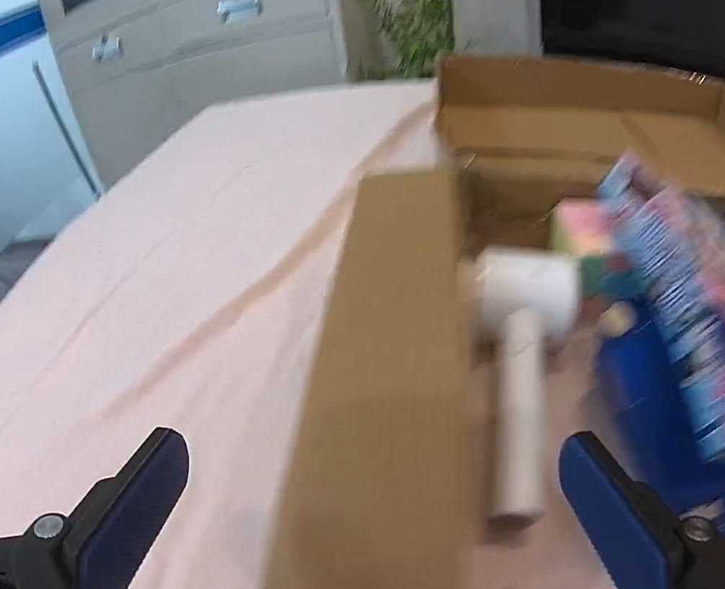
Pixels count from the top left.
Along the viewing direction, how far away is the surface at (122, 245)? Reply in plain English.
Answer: In camera coordinates, the surface at (122, 245) has a depth of 41.9 centimetres.
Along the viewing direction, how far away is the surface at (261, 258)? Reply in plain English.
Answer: In camera coordinates, the surface at (261, 258) has a depth of 36.6 centimetres.
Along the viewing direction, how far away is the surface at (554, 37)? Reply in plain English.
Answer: In camera coordinates, the surface at (554, 37) has a depth of 82.9 centimetres.
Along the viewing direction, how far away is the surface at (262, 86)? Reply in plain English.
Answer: In camera coordinates, the surface at (262, 86) has a depth of 93.3 centimetres.
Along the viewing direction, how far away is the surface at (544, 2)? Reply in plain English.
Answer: In camera coordinates, the surface at (544, 2) has a depth of 77.9 centimetres.
